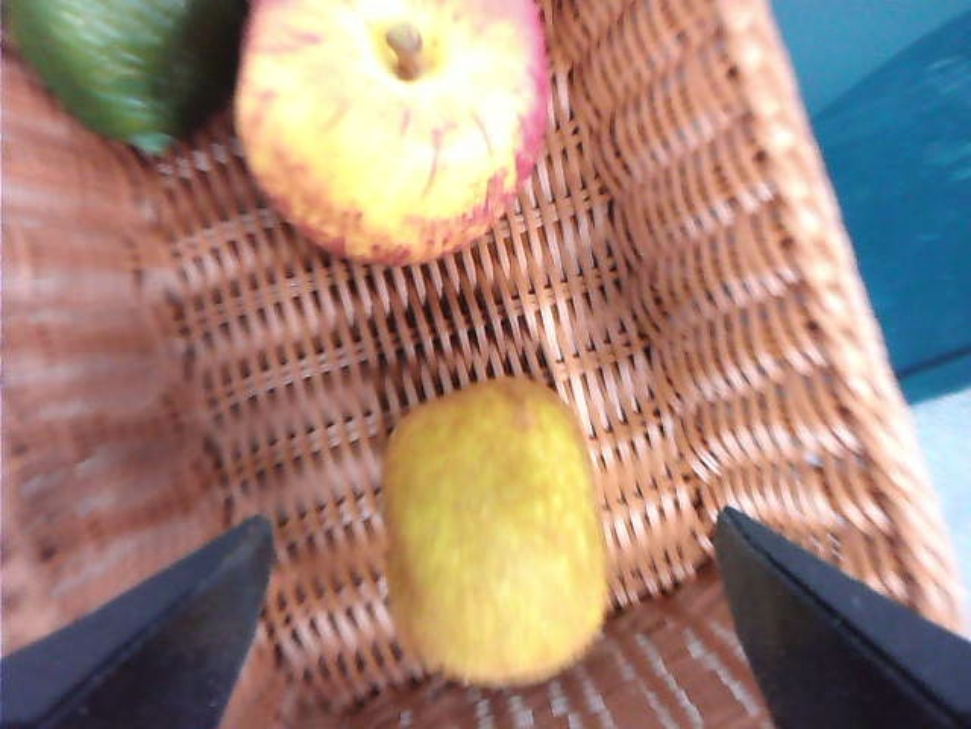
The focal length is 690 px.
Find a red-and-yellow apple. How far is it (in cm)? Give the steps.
Location: (390, 120)
Opposite edges: (237, 132), (543, 132)
Apparent span = 543 - 237 = 306 px
Physical span ≈ 6.6 cm
Distance = focal length × physical span / apparent span = 690 × 6.6 / 306 = 14.9 cm
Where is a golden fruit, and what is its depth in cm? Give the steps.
Location: (487, 515)
Opposite edges: (481, 383), (507, 686)
Apparent span = √((507 - 481)² + (686 - 383)²) = 304 px
Physical span ≈ 6.9 cm
Distance = focal length × physical span / apparent span = 690 × 6.9 / 304 = 15.7 cm
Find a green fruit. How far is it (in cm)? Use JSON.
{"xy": [116, 63], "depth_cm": 15.7}
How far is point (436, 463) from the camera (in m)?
0.15
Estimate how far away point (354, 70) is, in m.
0.14
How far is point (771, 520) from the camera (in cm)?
18.6
